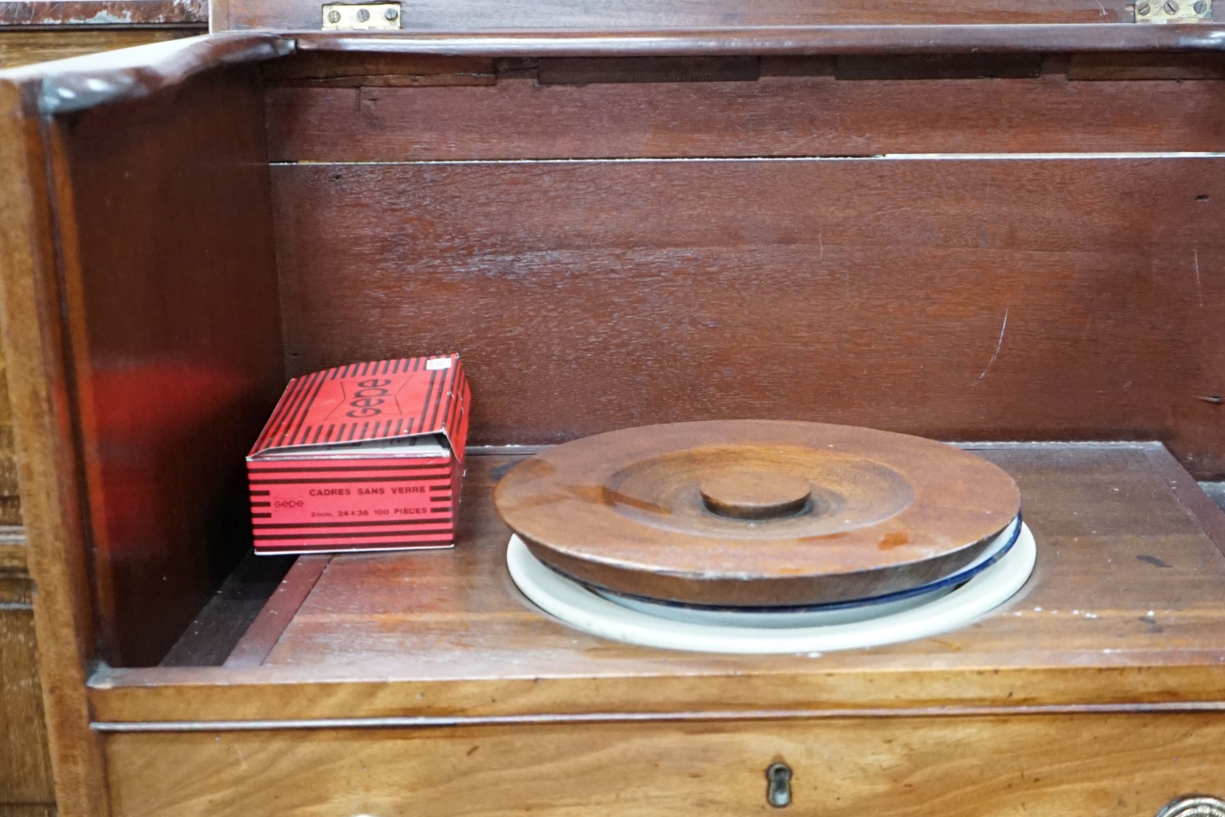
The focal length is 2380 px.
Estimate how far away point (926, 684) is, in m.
1.090
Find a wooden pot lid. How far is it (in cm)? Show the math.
Position in the image: (755, 511)
Edge pixels: (496, 511), (1019, 511)
Size in pixels = 1019 - 496 = 523 px
Actual size ≈ 25.7 cm
Distance from the camera = focal length × actual size / size in pixels = 2380 × 25.7 / 523 = 117.0 cm
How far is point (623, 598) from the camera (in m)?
1.139
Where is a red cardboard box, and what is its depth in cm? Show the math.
Position in the image: (362, 459)
Edge pixels: (253, 529), (467, 392)
Size in pixels = √((467 - 253)² + (529 - 392)²) = 254 px
Actual size ≈ 13.1 cm
Distance from the camera = focal length × actual size / size in pixels = 2380 × 13.1 / 254 = 122.7 cm
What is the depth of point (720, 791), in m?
1.106
